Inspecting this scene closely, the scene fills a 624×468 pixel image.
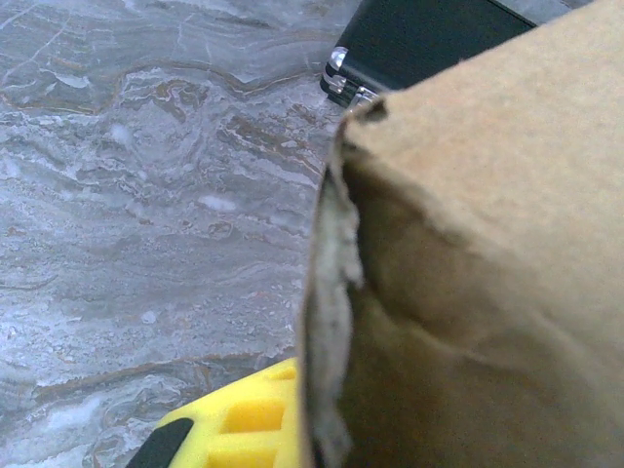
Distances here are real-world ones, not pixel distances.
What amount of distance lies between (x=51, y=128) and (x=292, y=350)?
0.290 m

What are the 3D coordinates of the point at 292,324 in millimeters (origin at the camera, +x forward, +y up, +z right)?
(334, -78, -21)

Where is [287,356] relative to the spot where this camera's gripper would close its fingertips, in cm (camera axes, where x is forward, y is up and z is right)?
(23.3, -6.9, -2.7)

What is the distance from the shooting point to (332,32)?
1.488ft

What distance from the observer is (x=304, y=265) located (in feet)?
1.163

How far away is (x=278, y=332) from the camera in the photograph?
1.077 feet

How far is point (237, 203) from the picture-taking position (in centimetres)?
35.6

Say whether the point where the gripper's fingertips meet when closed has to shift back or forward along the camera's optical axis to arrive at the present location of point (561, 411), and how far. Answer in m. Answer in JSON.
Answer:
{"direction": "back", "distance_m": 0.043}

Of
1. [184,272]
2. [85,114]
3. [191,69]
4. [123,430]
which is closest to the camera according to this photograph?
[123,430]

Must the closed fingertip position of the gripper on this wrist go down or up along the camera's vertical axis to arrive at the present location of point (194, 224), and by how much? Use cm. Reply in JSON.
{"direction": "up", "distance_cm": 4.4}

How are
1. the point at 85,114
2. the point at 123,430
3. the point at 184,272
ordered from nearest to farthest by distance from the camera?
the point at 123,430, the point at 184,272, the point at 85,114

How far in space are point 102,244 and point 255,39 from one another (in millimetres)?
272

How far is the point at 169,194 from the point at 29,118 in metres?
0.139

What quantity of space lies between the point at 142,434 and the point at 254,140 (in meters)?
0.270

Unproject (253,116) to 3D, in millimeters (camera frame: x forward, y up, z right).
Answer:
(391, 121, -64)

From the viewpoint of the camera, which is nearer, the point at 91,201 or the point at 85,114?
the point at 91,201

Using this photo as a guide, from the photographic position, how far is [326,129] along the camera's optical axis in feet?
1.334

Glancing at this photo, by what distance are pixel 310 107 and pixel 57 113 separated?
0.240m

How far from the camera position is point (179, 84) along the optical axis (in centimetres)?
38.2

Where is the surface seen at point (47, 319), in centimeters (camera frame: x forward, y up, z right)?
(29.0, -6.5, -20.6)

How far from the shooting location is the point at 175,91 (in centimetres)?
37.8

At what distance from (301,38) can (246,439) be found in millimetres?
460

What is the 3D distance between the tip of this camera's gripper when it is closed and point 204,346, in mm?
243

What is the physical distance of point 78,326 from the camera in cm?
29.3

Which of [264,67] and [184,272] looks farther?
[264,67]

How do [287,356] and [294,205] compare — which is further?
[294,205]

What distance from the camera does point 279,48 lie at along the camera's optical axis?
427mm
